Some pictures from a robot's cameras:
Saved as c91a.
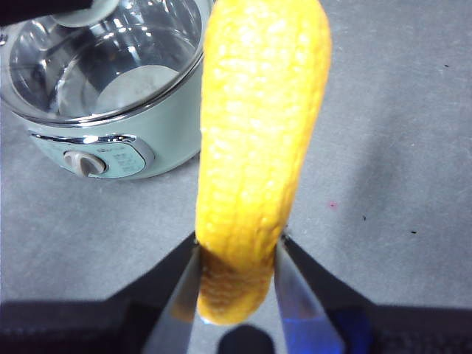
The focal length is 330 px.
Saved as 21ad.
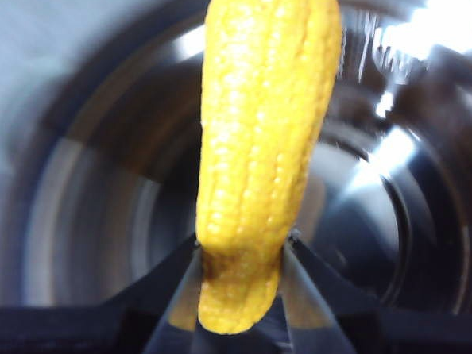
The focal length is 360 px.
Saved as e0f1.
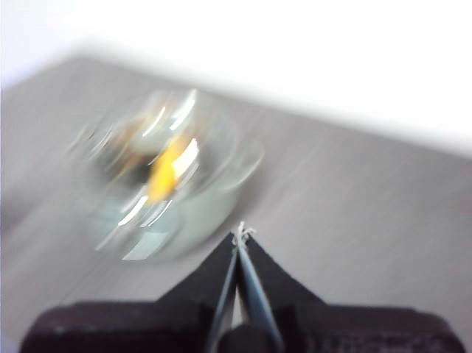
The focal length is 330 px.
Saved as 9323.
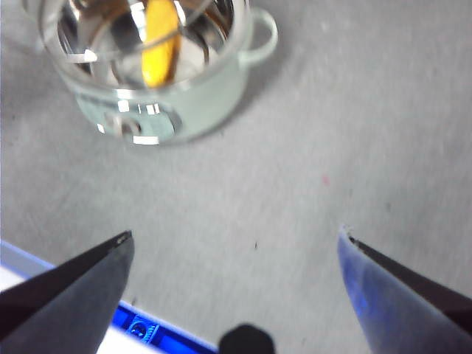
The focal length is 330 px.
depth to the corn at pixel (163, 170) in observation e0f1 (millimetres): 563
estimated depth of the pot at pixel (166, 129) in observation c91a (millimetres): 317
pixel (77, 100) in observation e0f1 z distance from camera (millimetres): 835
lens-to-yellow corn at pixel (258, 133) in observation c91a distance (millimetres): 102
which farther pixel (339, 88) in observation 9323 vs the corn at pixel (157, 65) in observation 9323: pixel (339, 88) in observation 9323
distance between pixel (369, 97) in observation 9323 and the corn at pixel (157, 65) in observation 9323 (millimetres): 309
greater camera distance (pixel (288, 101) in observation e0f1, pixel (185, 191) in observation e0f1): pixel (288, 101) in observation e0f1
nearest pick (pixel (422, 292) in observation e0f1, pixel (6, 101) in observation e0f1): pixel (422, 292) in observation e0f1
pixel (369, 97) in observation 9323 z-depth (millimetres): 500
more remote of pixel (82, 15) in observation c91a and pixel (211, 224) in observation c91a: pixel (82, 15) in observation c91a
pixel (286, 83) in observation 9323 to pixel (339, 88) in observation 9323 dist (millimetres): 81
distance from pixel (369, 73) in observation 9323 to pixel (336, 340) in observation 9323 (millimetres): 382
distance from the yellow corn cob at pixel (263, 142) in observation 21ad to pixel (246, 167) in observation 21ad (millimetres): 8
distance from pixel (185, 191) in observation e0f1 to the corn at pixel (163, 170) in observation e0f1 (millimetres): 121
